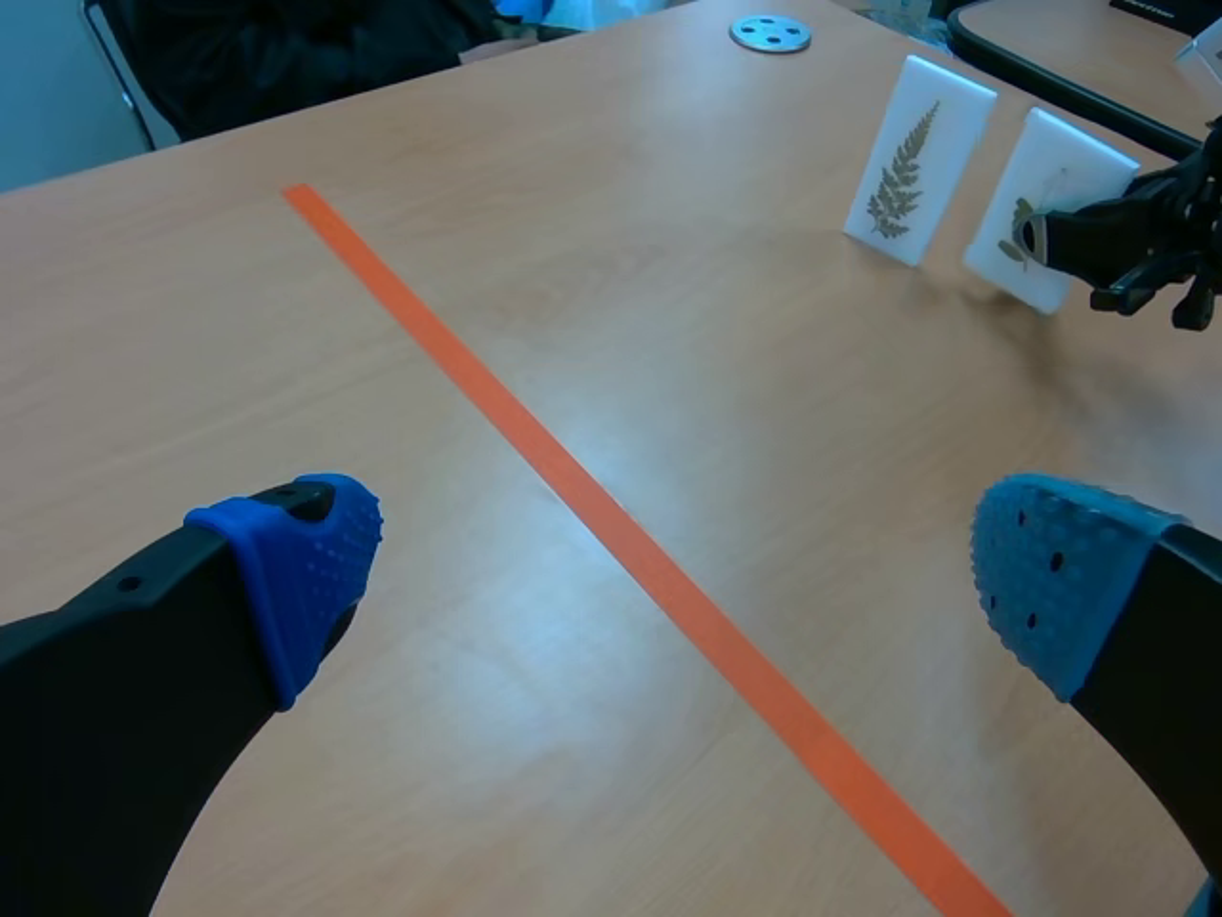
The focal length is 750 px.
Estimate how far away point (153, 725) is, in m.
0.073
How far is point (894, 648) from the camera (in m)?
0.322
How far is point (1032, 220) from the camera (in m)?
0.413
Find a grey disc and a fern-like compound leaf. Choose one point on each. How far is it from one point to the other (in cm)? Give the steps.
Grey disc: pixel (772, 33), depth ≈ 68.9 cm
Fern-like compound leaf: pixel (904, 176), depth ≈ 46.0 cm
Offset across the image ≈ 22.7 cm
Depth offset = 68.9 - 46.0 = 22.9 cm
Total distance = √(offset across the image² + depth offset²) = √(22.7² + 22.9²) = 32.2 cm
